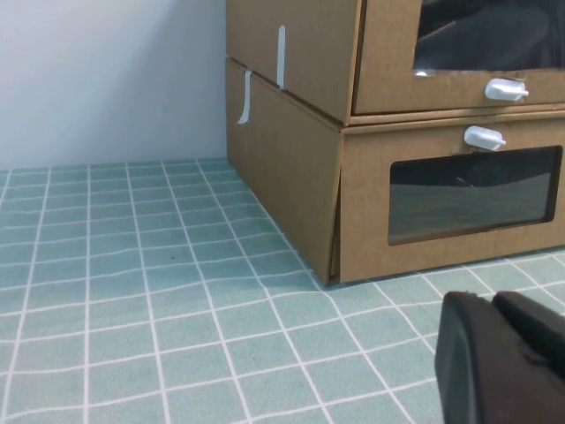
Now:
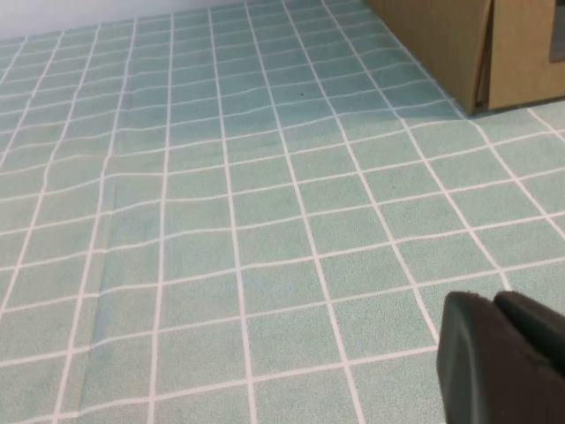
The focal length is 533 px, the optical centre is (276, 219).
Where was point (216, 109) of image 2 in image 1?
[83, 270]
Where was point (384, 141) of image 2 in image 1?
[248, 310]
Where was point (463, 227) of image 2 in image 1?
[316, 402]
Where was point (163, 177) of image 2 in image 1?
[15, 344]
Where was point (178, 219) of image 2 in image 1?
[25, 395]
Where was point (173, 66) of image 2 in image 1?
[43, 222]
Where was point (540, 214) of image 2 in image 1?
[384, 388]
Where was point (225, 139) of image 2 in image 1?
[89, 302]
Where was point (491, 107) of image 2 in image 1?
[342, 281]
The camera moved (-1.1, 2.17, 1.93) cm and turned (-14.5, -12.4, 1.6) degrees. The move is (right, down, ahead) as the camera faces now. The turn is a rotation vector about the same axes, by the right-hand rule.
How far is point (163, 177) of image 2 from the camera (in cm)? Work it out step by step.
In image 1: (15, 344)
Lens distortion: small
With the camera's turn undone = (15, 344) rotated by (14.5, 12.4, -1.6) degrees = (153, 207)
Parallax in y = 207 − 177 = 30 px
Pixels from centre = 207 − 219 = -12 px
Depth = (focal length × move down − pixels from centre × move ahead) / parallax = (533 × 2.17 − (-12) × 1.93) / 30 = (1156.61 − (-23.16)) / 30 = 1179.77 / 30 = 39.3 cm
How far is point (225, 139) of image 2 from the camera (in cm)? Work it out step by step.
In image 1: (89, 302)
Lens distortion: small
With the camera's turn undone = (89, 302) rotated by (14.5, 12.4, -1.6) degrees = (213, 168)
Parallax in y = 168 − 139 = 29 px
Pixels from centre = 168 − 219 = -51 px
Depth = (focal length × move down − pixels from centre × move ahead) / parallax = (533 × 2.17 − (-51) × 1.93) / 29 = (1156.61 − (-98.43)) / 29 = 1255.04 / 29 = 43.3 cm
